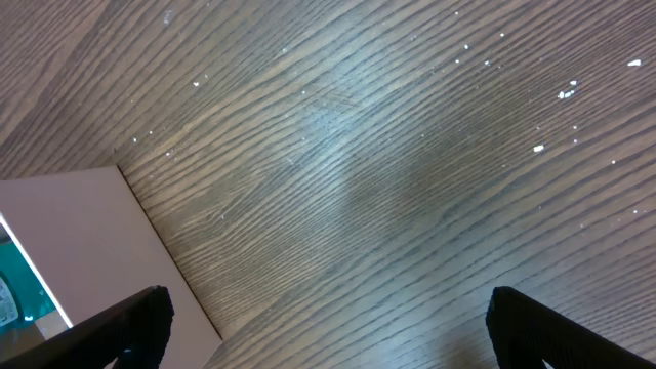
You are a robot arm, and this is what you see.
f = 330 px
Which one is less deep in the scene, the spot at pixel (182, 186) or the spot at pixel (598, 251)? spot at pixel (598, 251)
Work out whether the box at pixel (118, 261) or the spot at pixel (250, 260) is the more distant one. spot at pixel (250, 260)
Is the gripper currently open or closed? The gripper is open.
How far into the scene is the spot at pixel (107, 322), counting from the camera? (in cm) Leave out the unit. 7.1
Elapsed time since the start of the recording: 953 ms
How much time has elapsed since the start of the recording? The elapsed time since the start of the recording is 953 ms.
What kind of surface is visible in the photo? The photo shows a brown surface with a pronounced wood grain and small white specks scattered on it.
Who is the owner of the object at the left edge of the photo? The photo does not reveal this.
